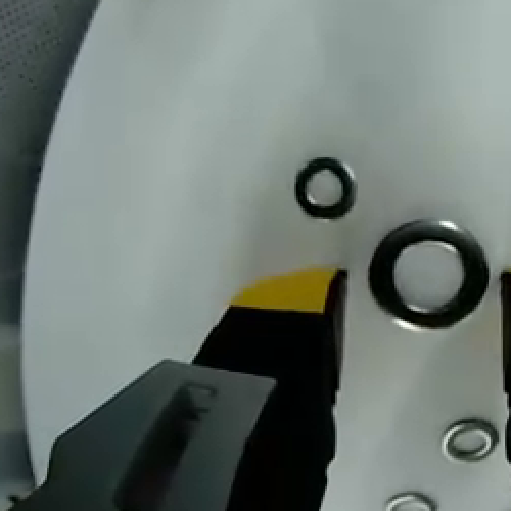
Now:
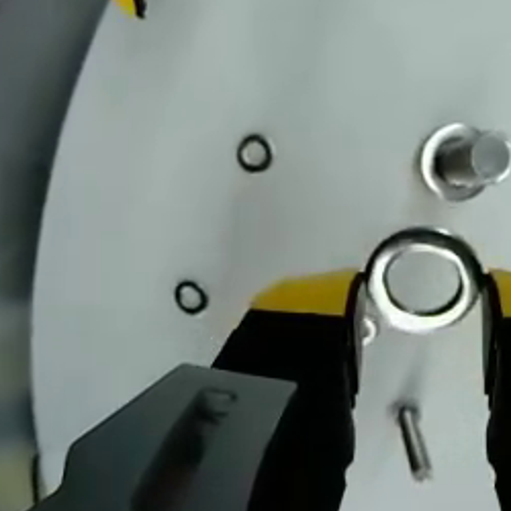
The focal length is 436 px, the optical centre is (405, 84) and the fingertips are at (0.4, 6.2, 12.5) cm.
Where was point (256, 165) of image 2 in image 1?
[326, 206]
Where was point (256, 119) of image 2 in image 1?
[326, 138]
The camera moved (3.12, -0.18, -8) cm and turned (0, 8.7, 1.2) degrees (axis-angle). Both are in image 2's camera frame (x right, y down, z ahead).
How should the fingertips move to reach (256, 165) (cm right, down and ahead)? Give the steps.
Match in image 1: (326, 206)
Lens distortion: small
Without the rotation = (326, 206) rotated by (0, -8.7, -1.2) degrees = (258, 213)
Parallax in y = 213 - 165 = 48 px
Pixels from centre = 213 - 84 = 129 px
Depth = (focal length * move down - pixels from centre * move ahead) / parallax = (436 * (-0.18) - 129 * (-8)) / 48 = (-78.48 - (-1032)) / 48 = 953.52 / 48 = 19.9 cm
Right of the camera ≈ -7.2 cm
Down from the camera ≈ 3.9 cm
From the fingertips = (right, down, depth) - fingertips = (-7.2, 3.9, 19.9) - (0.4, 6.2, 12.5) = (-7.6, -2.3, 7.4) cm
Is that point where the fingertips would close? no
